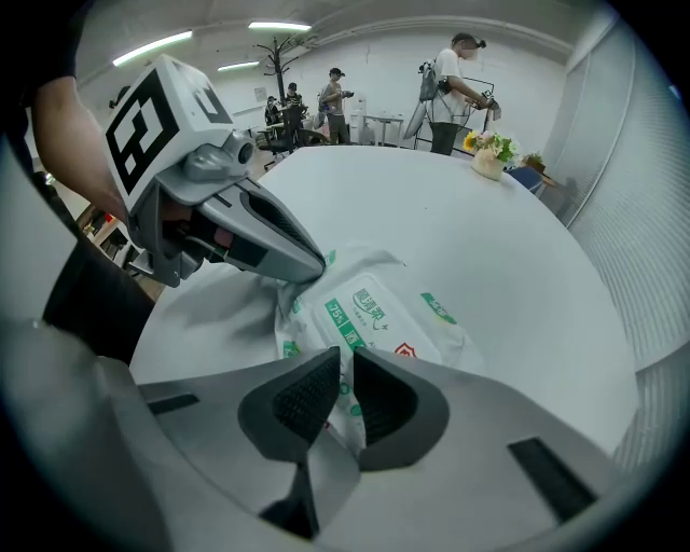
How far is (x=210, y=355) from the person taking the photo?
0.409 feet

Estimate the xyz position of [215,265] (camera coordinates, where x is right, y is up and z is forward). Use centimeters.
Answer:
(-18.5, 0.7, 19.4)

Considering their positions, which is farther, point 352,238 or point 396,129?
point 396,129

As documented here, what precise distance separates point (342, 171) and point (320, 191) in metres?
0.12

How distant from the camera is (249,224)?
9.5 cm

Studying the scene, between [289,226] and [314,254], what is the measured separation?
3.4 centimetres

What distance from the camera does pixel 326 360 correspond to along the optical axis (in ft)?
0.29

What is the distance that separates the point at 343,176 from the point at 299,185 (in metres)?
0.11

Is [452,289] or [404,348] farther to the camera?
[452,289]

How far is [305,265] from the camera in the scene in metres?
0.13

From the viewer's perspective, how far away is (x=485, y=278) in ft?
0.58

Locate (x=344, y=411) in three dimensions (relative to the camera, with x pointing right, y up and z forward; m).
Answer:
(-0.001, -0.102, 0.097)

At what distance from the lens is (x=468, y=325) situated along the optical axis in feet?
0.47

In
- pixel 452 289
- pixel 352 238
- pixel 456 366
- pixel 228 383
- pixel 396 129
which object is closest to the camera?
pixel 228 383

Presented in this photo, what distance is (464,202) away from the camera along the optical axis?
0.983ft

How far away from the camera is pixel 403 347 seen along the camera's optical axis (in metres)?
0.11

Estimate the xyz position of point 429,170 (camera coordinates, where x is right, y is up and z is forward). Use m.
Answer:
(0.248, 0.296, 0.411)

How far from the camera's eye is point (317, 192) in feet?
1.05

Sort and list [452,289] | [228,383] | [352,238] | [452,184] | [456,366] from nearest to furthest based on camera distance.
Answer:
[228,383] < [456,366] < [452,289] < [352,238] < [452,184]

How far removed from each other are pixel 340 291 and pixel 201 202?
0.12 m

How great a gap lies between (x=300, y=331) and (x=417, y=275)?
143 millimetres

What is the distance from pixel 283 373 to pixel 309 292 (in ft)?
0.26
